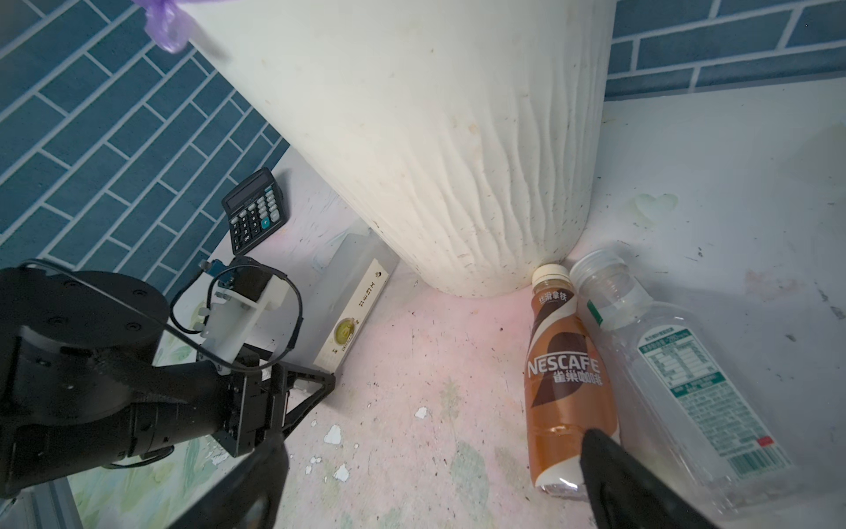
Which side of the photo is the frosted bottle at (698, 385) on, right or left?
right
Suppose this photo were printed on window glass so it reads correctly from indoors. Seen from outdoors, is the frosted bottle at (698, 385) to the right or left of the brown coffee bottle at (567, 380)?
left
